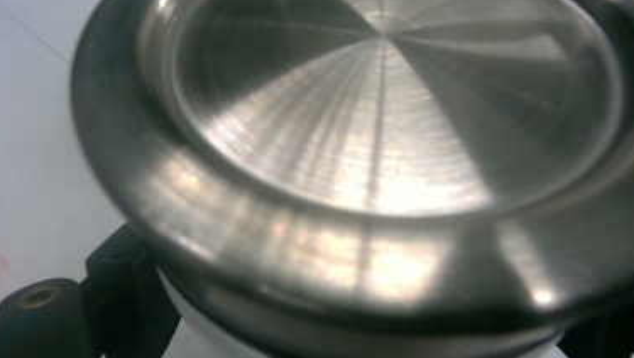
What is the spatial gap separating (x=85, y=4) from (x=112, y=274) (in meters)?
0.320

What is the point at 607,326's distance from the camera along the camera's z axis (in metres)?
0.069

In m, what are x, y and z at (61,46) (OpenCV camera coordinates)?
(-0.181, -0.094, 0.257)

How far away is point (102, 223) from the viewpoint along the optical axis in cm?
16.5

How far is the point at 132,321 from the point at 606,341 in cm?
9.0

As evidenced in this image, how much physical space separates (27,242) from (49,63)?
0.147 meters

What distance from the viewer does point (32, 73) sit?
9.31 inches

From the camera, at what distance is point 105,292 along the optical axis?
6.7 centimetres

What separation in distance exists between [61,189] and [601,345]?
209 millimetres

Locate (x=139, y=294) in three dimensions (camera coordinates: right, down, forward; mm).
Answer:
(-33, 22, 68)

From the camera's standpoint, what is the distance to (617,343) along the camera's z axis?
70 millimetres

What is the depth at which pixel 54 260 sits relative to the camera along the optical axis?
15.3 centimetres

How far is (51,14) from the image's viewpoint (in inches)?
11.25

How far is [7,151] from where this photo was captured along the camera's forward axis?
192mm

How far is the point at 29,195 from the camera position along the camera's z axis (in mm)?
174

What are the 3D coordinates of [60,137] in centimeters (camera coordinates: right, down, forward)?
(-14.1, -2.3, 19.9)
